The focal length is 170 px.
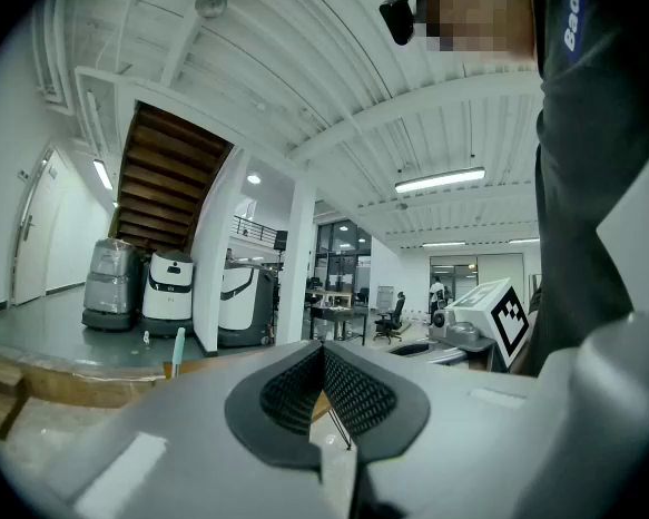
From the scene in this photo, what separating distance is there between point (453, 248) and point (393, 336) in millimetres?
3831

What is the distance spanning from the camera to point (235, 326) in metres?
1.755

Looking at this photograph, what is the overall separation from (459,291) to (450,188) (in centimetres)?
420.0

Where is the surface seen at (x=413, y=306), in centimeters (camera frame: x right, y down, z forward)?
(325.7, 172.6, 561.3)

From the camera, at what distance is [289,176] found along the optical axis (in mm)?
2220

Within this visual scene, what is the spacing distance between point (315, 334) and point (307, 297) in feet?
6.212

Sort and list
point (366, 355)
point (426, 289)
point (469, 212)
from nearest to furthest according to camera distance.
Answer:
point (366, 355), point (469, 212), point (426, 289)

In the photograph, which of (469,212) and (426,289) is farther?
(426,289)

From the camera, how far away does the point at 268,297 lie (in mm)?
2169

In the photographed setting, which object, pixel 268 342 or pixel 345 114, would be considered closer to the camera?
pixel 345 114

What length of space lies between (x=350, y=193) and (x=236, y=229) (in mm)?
6213

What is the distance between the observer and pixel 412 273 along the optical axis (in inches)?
228.74

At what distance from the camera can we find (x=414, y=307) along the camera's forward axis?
18.292 feet

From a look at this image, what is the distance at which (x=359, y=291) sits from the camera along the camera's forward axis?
21.369 ft

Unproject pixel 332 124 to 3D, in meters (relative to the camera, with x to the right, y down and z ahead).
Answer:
(0.094, -1.519, 1.582)

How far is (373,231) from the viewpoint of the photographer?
13.589 ft

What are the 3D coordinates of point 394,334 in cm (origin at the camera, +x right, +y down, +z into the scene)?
(176.4, 188.4, 383.3)

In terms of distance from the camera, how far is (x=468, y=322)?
151 millimetres

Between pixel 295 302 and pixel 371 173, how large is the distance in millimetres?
2158

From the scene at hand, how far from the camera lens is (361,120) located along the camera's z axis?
135.4cm

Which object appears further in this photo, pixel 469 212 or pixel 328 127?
pixel 469 212

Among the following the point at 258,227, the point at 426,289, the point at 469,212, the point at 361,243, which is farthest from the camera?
the point at 258,227

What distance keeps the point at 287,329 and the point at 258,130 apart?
2342 mm
